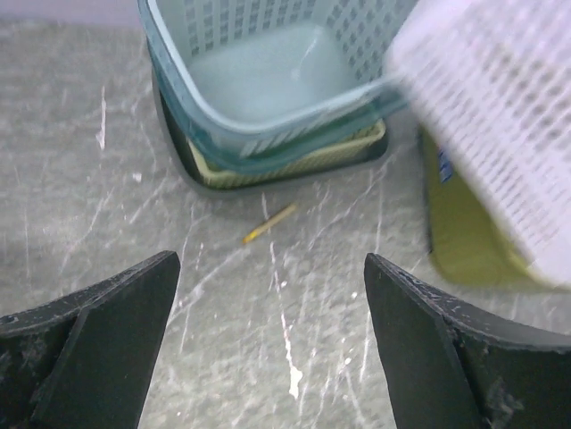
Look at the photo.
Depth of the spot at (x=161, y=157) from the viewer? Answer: around 20.4in
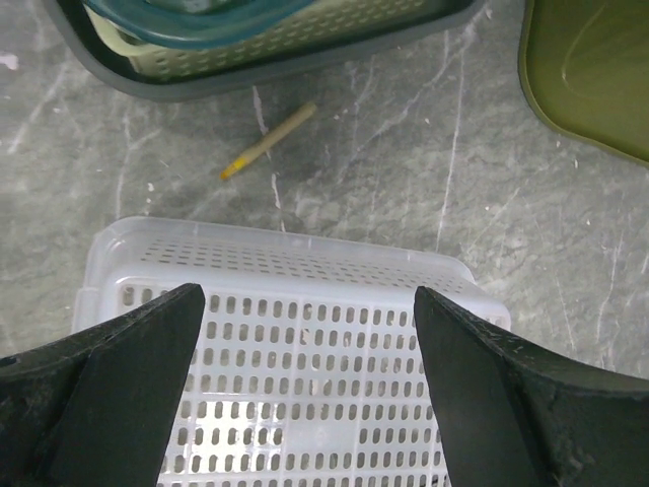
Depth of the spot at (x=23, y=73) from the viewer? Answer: around 11.8in
